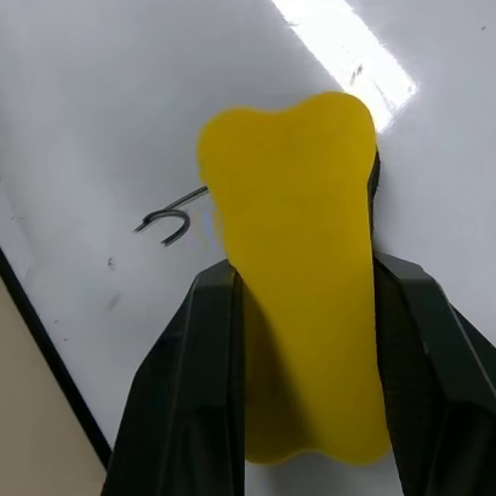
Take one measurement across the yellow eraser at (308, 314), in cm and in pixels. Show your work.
Real size ≈ 6.5 cm
Endpoints: (282, 111), (326, 454)
Size in pixels = √((326 - 282)² + (454 - 111)²) = 346 px
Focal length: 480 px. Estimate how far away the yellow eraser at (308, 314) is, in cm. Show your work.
Depth = focal length · real size / size in pixels = 480 · 6.5 / 346 = 9.0 cm
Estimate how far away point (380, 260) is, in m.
0.092
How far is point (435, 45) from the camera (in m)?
0.111
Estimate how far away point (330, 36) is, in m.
0.118
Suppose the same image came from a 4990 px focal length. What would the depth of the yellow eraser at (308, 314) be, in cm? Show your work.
Depth = focal length · real size / size in pixels = 4990 · 6.5 / 346 = 93.7 cm
